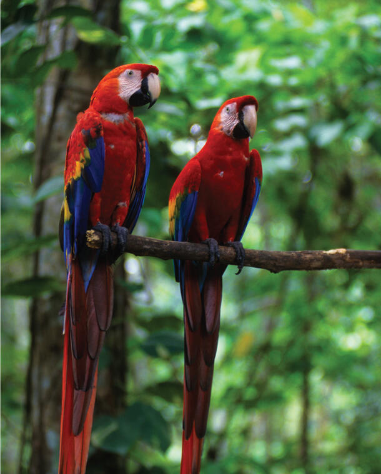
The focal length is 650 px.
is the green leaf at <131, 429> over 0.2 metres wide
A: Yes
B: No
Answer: B
